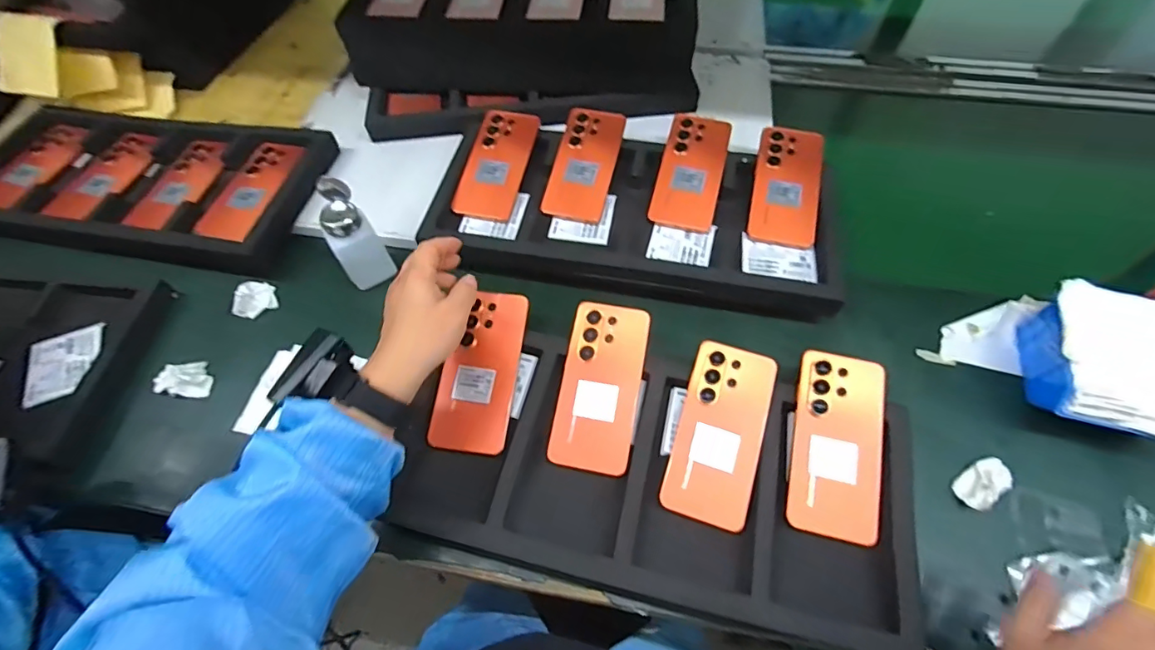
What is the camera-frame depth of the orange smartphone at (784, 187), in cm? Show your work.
Edges: (797, 129), (780, 245)
True span across the line of sight ~ 14.8 cm
Span in pixels = sqrt((797 - 780)**2 + (245 - 129)**2) = 117 px
Focal length ~ 500 px
Distance = focal length * true span / span in pixels = 500 * 14.8 / 117 = 63.2 cm
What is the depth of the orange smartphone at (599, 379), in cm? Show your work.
Edges: (618, 305), (584, 471)
True span across the line of sight ~ 17.4 cm
Span in pixels = sqrt((618 - 584)**2 + (471 - 305)**2) = 169 px
Distance = focal length * true span / span in pixels = 500 * 17.4 / 169 = 51.5 cm
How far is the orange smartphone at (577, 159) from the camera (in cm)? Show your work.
Edges: (598, 111), (568, 220)
True span across the line of sight ~ 14.8 cm
Span in pixels = sqrt((598 - 568)**2 + (220 - 111)**2) = 113 px
Distance = focal length * true span / span in pixels = 500 * 14.8 / 113 = 65.5 cm
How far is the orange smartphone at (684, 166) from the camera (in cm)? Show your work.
Edges: (701, 116), (675, 228)
True span across the line of sight ~ 14.7 cm
Span in pixels = sqrt((701 - 675)**2 + (228 - 116)**2) = 115 px
Distance = focal length * true span / span in pixels = 500 * 14.7 / 115 = 63.9 cm
